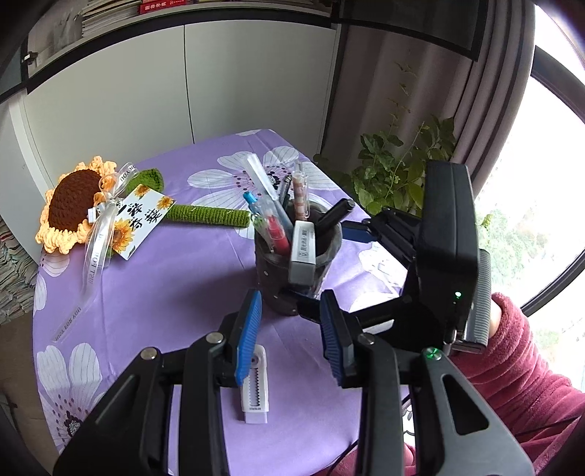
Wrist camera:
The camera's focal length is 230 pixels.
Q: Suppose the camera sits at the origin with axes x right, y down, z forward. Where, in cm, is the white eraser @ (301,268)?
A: (0.5, 1.9, 14.4)
